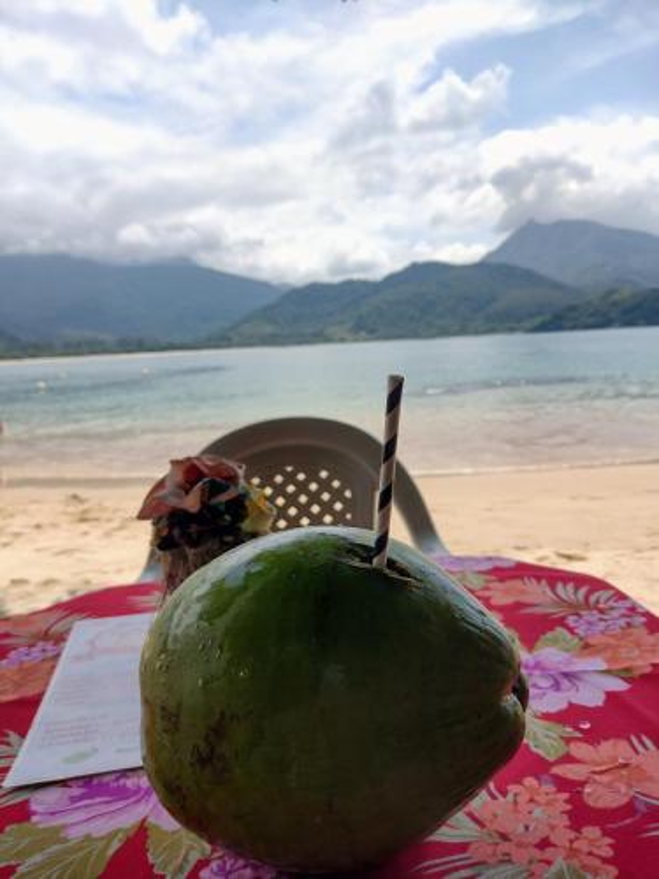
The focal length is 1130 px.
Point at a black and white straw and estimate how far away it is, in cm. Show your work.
Pixel: (387, 468)
Edge pixels: (378, 566), (396, 377)
Apparent size = √((396 − 378)² + (566 − 377)²) = 190 px
Actual size ≈ 11.4 cm
Depth = focal length × actual size ÷ apparent size = 1130 × 11.4 ÷ 190 = 67.8 cm
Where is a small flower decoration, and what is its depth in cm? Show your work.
Pixel: (206, 505)
Edge pixels: (141, 507), (269, 505)
Apparent size = √((269 − 141)² + (507 − 505)²) = 128 px
Actual size ≈ 10.7 cm
Depth = focal length × actual size ÷ apparent size = 1130 × 10.7 ÷ 128 = 94.5 cm
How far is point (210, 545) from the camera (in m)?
0.935
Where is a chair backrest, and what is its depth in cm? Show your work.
Pixel: (318, 477)
Edge pixels: (202, 452), (424, 501)
Apparent size = √((424 − 202)² + (501 − 452)²) = 227 px
Actual size ≈ 32.9 cm
Depth = focal length × actual size ÷ apparent size = 1130 × 32.9 ÷ 227 = 163.8 cm
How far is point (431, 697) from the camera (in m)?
0.629
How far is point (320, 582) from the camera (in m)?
0.644
